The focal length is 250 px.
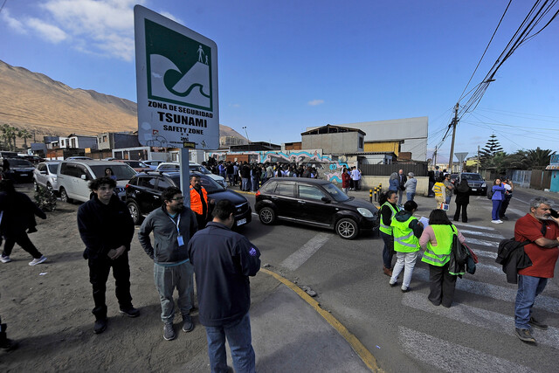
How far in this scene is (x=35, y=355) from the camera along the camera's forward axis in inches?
102

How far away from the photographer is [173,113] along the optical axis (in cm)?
295

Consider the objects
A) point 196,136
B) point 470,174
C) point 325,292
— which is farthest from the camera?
point 470,174

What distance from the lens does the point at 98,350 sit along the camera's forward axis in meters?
2.67

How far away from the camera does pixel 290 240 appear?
6.79 m

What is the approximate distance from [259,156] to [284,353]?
23.3m

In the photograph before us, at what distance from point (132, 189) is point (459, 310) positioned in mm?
8701

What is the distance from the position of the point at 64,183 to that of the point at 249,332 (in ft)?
39.2

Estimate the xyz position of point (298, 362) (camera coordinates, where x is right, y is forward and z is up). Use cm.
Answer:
(20, 260, -183)

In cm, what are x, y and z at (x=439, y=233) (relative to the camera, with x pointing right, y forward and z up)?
(240, 372, -71)

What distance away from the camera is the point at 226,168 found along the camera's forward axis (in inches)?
768

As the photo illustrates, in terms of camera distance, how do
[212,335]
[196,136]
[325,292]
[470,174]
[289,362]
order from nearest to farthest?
[212,335] < [289,362] < [196,136] < [325,292] < [470,174]

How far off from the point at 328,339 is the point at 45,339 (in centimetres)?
322

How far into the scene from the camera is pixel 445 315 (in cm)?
361

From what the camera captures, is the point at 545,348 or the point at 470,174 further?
the point at 470,174

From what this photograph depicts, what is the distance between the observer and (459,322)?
345 centimetres

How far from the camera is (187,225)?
10.1ft

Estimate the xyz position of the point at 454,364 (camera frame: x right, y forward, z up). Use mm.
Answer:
(1919, 2727, -1952)

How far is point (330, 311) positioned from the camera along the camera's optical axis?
3680 millimetres

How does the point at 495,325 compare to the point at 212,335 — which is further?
the point at 495,325

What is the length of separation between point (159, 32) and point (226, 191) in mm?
5664

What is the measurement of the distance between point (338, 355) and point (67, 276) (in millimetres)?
4562

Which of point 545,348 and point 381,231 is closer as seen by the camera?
point 545,348
